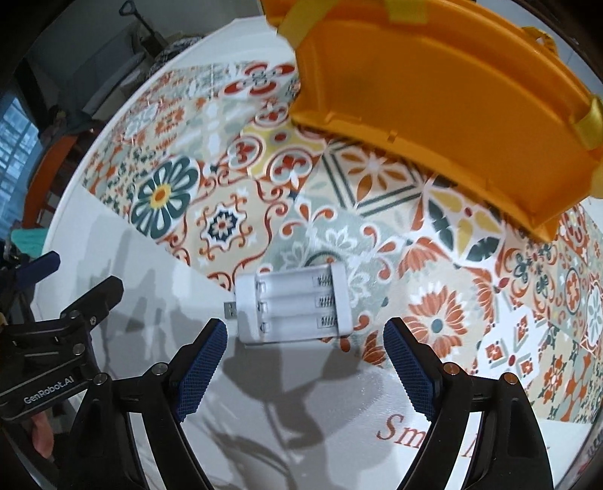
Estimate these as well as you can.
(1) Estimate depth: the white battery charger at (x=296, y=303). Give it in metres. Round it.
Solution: Roughly 0.15 m.
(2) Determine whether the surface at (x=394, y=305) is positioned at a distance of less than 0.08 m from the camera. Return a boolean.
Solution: False
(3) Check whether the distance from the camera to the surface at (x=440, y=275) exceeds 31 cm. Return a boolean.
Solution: False
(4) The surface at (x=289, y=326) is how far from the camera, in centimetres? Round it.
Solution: Roughly 15 cm.
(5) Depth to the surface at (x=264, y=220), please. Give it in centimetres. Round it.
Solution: Roughly 18 cm.
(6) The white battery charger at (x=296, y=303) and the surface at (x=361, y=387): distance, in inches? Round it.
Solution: Roughly 3 in.
